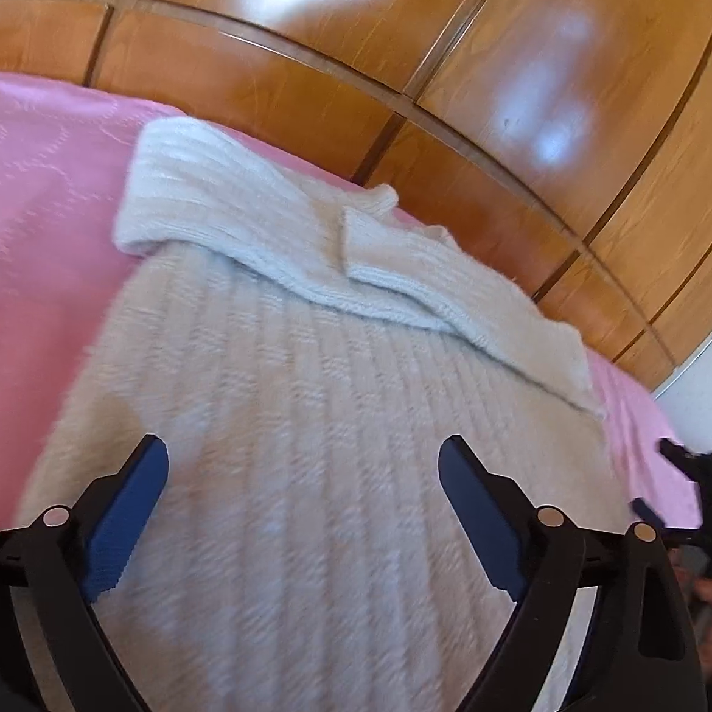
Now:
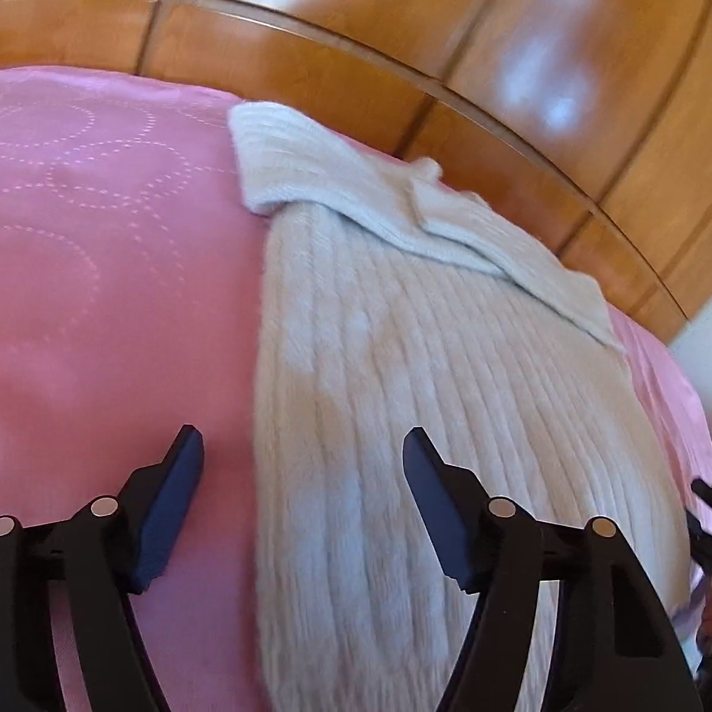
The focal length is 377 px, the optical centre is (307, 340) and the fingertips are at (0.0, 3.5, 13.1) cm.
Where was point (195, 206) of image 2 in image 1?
[58, 246]
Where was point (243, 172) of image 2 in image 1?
[123, 203]
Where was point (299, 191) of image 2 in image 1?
[170, 229]
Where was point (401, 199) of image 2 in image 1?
[329, 236]
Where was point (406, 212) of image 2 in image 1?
[329, 252]
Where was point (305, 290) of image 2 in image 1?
[130, 365]
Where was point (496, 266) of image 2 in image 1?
[442, 321]
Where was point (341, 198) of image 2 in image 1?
[225, 237]
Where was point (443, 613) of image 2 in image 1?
out of view
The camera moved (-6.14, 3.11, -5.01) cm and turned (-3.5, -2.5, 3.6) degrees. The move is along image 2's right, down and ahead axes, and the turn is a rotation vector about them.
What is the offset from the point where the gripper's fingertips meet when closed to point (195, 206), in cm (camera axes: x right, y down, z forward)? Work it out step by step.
Same point in image 1: (58, 246)
Lens distortion: too large to triangulate
Depth by eye ≈ 22.0 cm
Right of the camera ≈ -7.0 cm
Down from the camera ≈ -8.5 cm
Offset = (right, down, depth) − fingertips = (-7.0, -8.5, 22.0) − (0.0, 3.5, 13.1) = (-7.0, -12.0, 8.9) cm
Between the fingers? no
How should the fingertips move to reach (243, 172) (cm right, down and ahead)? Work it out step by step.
Same point in image 1: (123, 203)
Lens distortion: too large to triangulate
Depth by eye ≈ 23.8 cm
Right of the camera ≈ -4.3 cm
Down from the camera ≈ -11.5 cm
Offset = (right, down, depth) − fingertips = (-4.3, -11.5, 23.8) − (0.0, 3.5, 13.1) = (-4.3, -15.0, 10.7) cm
Between the fingers? no
